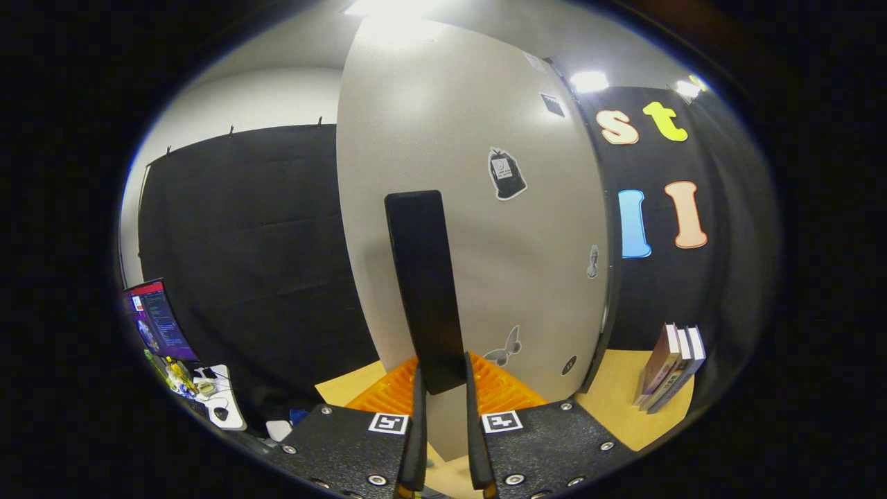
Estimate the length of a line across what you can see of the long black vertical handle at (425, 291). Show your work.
Physical span ≈ 3.0 cm
Opposite edges: (401, 295), (454, 287)
Span in pixels = √((454 − 401)² + (295 − 287)²) = 54 px
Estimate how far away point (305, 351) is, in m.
0.843
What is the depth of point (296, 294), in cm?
84.1
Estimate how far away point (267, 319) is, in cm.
74.9
